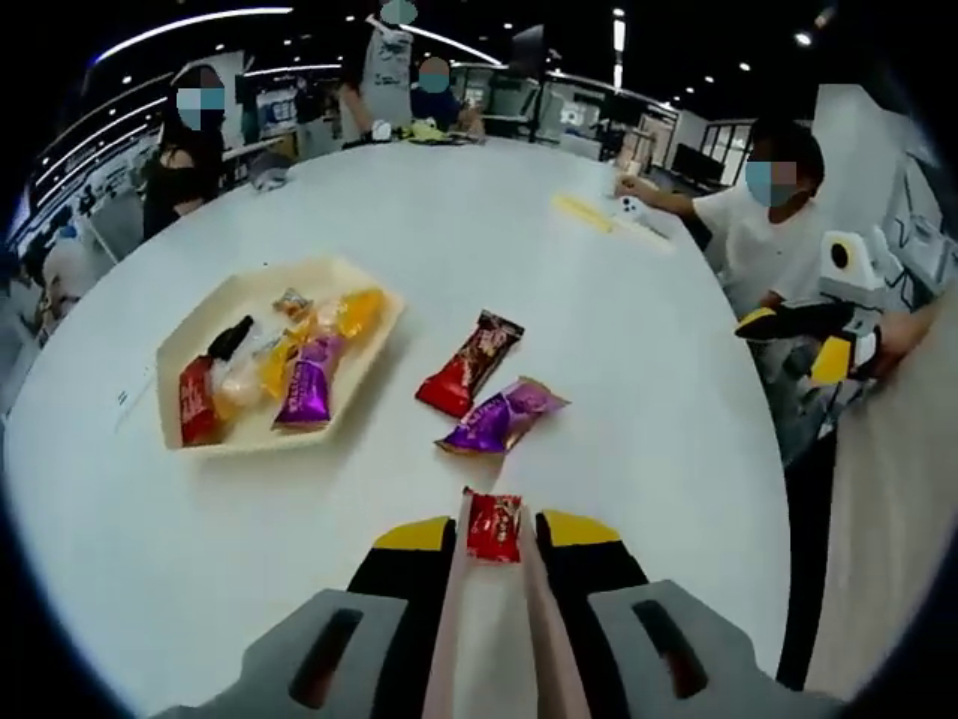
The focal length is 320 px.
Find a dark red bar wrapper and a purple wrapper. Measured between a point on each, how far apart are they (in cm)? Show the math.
Dark red bar wrapper: pixel (451, 390), depth ≈ 20.1 cm
Purple wrapper: pixel (506, 415), depth ≈ 18.2 cm
Offset in the image plane ≈ 3.7 cm
Depth offset = 20.1 - 18.2 = 1.9 cm
Straight-line distance = √(offset in the image plane² + depth offset²) = √(3.7² + 1.9²) = 4.2 cm
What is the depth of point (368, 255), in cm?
32.4
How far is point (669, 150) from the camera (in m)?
4.05
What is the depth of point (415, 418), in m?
0.19
